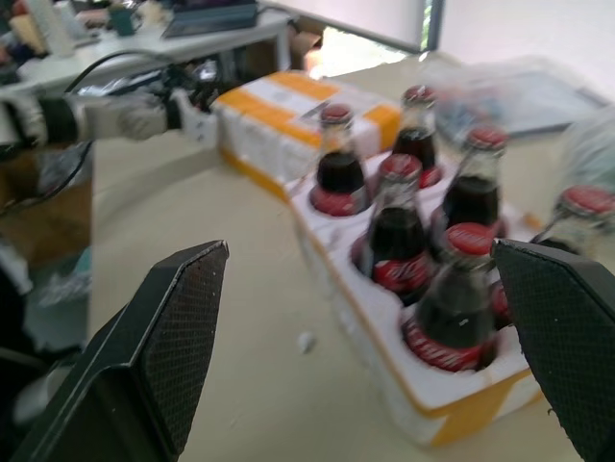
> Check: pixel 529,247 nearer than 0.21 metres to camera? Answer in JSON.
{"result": true}
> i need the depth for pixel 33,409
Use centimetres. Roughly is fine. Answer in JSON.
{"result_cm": 43}
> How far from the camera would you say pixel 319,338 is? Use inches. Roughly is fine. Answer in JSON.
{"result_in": 15}
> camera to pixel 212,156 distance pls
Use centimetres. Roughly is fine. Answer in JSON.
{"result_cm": 63}
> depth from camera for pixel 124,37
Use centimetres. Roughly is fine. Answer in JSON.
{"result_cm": 139}
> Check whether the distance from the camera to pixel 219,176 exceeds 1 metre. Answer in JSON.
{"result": false}
